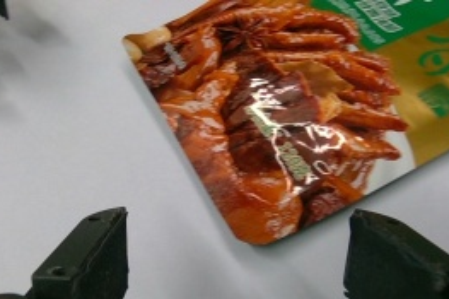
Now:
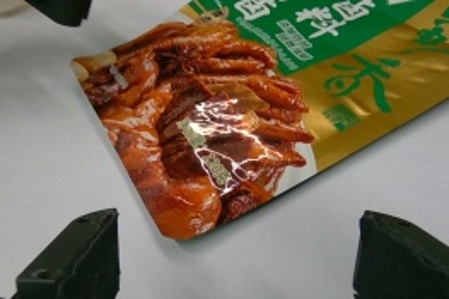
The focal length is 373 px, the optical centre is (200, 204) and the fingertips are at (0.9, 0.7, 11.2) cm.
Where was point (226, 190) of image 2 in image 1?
[305, 186]
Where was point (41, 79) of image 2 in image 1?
[90, 58]
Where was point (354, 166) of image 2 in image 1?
out of view
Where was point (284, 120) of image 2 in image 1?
[371, 104]
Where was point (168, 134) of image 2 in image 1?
[235, 120]
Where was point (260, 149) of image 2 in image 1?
[343, 138]
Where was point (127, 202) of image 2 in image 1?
[191, 198]
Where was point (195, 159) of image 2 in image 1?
[268, 150]
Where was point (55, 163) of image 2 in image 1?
[110, 151]
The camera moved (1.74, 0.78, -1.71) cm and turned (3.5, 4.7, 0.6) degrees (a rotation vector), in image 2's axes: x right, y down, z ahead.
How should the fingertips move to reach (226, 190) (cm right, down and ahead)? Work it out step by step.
In image 1: (305, 186)
Lens distortion: small
Without the rotation = (305, 186) rotated by (-3.5, -4.7, -0.6) degrees = (272, 208)
Parallax in x = 272 - 226 = 46 px
Pixels from centre = 272 - 200 = 72 px
Depth = (focal length * move right - pixels from centre * move ahead) / parallax = (373 * 1.74 - 72 * (-1.71)) / 46 = (649.02 - (-123.12)) / 46 = 772.14 / 46 = 16.8 cm
Right of the camera = (x - centre x) * depth / focal length = (226 - 200) * 16.8 / 373 = 1.2 cm
Down from the camera = (y - centre y) * depth / focal length = (190 - 204) * 16.8 / 373 = -0.6 cm
Offset = (right, down, depth) - fingertips = (1.2, -0.6, 16.8) - (0.9, 0.7, 11.2) = (0.3, -1.3, 5.6) cm
Between the fingers? no
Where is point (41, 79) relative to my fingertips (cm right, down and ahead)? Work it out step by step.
In image 1: (90, 58)
Lens distortion: small
Without the rotation = (90, 58) rotated by (-3.5, -4.7, -0.6) degrees = (57, 81)
Parallax in x = 57 - 41 = 16 px
Pixels from centre = 57 - 200 = -143 px
Depth = (focal length * move right - pixels from centre * move ahead) / parallax = (373 * 1.74 - (-143) * (-1.71)) / 16 = (649.02 - 244.53) / 16 = 404.49 / 16 = 25.3 cm
Right of the camera = (x - centre x) * depth / focal length = (41 - 200) * 25.3 / 373 = -10.8 cm
Down from the camera = (y - centre y) * depth / focal length = (79 - 204) * 25.3 / 373 = -8.5 cm
Offset = (right, down, depth) - fingertips = (-10.8, -8.5, 25.3) - (0.9, 0.7, 11.2) = (-11.7, -9.2, 14.1) cm
Between the fingers? no
